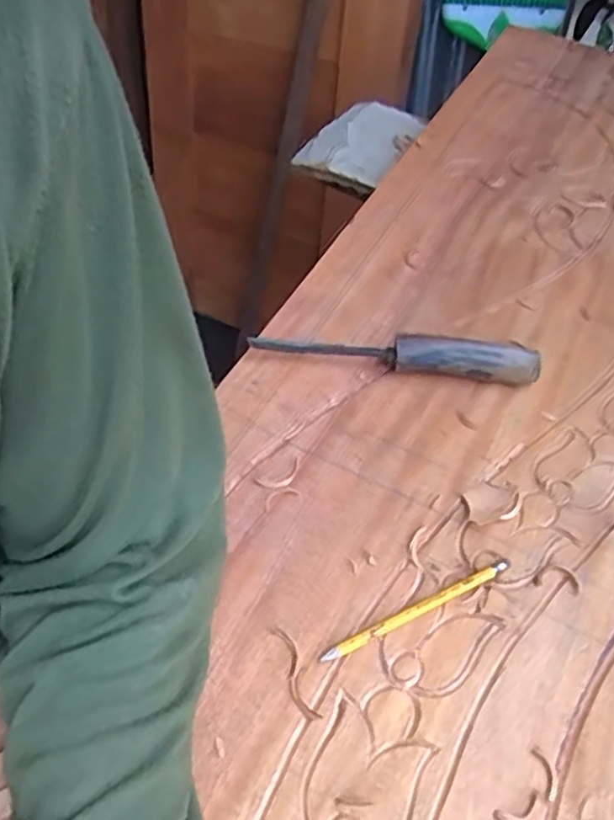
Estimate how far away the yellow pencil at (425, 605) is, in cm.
43.0
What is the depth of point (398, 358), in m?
0.542
